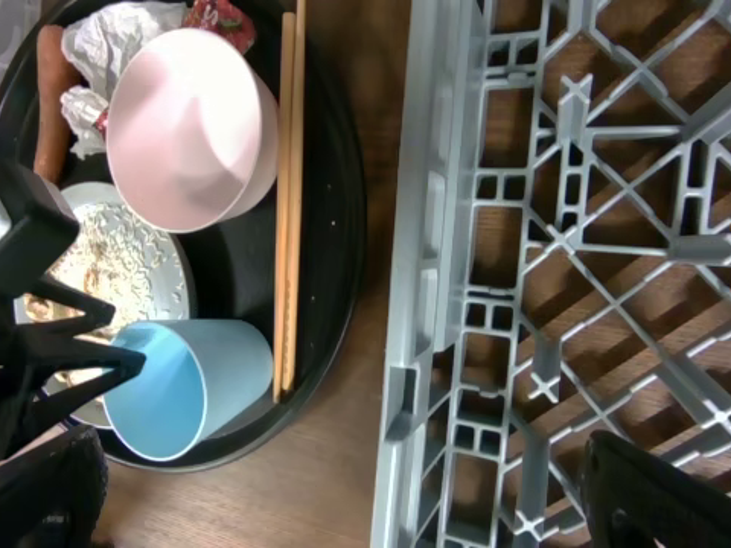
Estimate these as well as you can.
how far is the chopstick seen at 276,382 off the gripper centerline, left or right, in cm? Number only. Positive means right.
-4.0
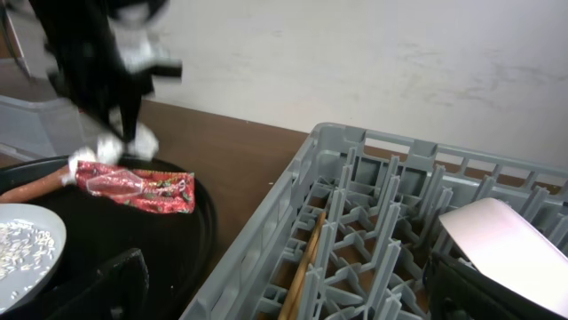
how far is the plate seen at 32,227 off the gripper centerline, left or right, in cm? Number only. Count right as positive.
-28.1
